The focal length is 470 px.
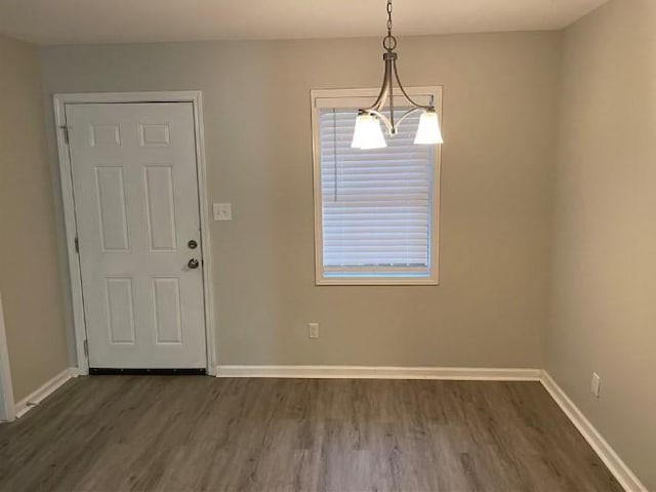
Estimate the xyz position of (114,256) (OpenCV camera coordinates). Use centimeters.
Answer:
(-159, 8, 353)

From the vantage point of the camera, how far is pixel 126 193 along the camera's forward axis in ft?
11.3

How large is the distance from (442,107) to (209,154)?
1.65m

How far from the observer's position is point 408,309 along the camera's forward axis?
349 cm

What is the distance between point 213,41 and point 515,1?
1.92 m

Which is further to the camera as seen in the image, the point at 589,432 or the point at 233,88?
the point at 233,88

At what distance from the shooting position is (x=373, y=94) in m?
3.23

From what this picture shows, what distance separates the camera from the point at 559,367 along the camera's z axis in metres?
3.20

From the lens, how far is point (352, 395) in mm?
3328

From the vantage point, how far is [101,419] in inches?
121

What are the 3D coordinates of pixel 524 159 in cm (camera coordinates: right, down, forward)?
(134, -59, 323)

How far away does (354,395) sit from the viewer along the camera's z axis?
3328mm

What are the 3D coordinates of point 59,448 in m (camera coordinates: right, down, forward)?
(-1.56, 1.17, 2.76)

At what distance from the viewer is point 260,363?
11.9 feet

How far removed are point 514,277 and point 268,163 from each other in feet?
6.32

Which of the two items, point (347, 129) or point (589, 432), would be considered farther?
point (347, 129)

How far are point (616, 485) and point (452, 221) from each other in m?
1.77

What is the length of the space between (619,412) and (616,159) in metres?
1.30

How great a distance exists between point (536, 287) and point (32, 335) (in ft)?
11.6

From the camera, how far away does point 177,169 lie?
339 cm

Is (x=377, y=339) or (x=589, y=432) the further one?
(x=377, y=339)
